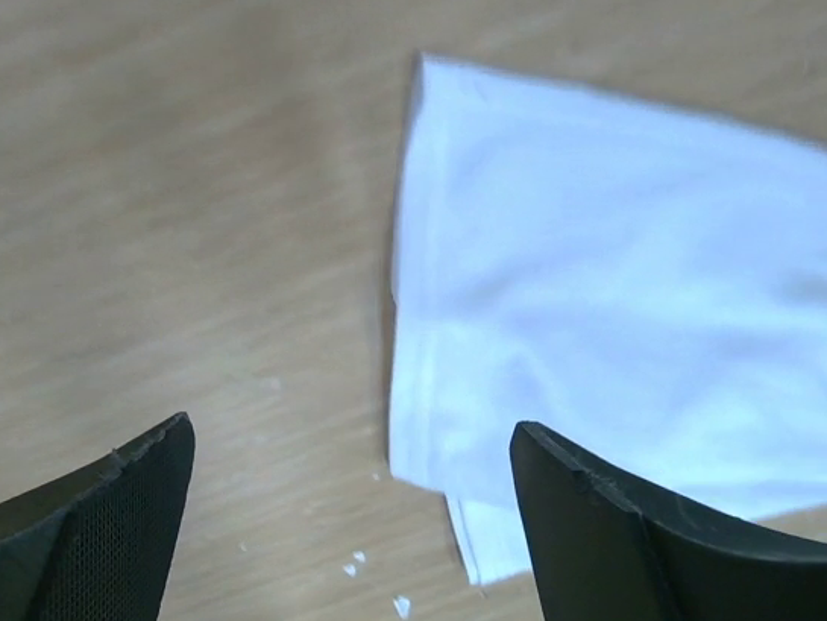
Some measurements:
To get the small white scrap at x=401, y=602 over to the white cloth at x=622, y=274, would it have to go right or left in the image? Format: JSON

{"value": "right"}

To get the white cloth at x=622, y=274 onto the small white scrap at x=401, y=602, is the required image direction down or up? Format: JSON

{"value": "down"}

